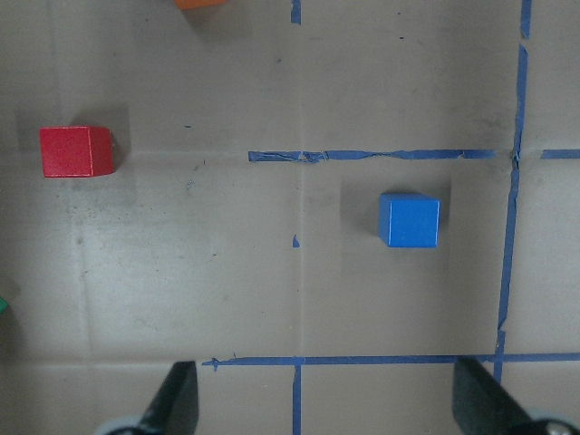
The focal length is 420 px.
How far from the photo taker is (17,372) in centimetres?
49.9

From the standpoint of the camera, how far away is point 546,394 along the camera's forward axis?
505 mm

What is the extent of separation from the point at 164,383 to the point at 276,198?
343 millimetres

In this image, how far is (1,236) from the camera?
0.470 meters

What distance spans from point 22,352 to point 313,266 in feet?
1.173

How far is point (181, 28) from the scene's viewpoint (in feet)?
1.420

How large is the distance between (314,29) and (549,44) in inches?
9.69

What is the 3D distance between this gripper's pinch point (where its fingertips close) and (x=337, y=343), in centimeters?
34.7

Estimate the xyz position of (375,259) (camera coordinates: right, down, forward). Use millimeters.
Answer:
(94, 47, 475)

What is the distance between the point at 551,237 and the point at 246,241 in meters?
0.341

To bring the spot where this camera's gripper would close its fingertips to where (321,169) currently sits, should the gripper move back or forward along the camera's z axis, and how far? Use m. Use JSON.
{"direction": "forward", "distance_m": 0.298}

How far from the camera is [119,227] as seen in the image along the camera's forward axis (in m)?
0.469

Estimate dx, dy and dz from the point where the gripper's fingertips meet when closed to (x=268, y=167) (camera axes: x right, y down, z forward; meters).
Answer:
(-0.037, -0.112, 0.297)

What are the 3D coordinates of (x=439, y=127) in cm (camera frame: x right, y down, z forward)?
(15.8, -9.6, 45.0)

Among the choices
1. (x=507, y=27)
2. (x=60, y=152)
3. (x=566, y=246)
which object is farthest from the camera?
(x=566, y=246)

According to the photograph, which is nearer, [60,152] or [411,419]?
[60,152]

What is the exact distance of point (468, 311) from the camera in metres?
0.486

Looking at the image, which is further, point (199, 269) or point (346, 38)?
point (199, 269)

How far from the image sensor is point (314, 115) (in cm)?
44.8

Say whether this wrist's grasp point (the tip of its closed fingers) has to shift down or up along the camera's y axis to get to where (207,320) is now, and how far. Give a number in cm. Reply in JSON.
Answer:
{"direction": "down", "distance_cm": 6.1}

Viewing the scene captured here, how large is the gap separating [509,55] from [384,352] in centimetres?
35.2

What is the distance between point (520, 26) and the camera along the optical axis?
433 mm

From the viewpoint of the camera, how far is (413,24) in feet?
1.419

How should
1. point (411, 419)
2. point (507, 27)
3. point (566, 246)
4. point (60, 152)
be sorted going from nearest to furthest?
point (60, 152), point (507, 27), point (566, 246), point (411, 419)

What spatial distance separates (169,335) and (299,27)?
0.370 meters

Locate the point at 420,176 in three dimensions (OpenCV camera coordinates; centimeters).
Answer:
(14.0, -4.5, 45.9)
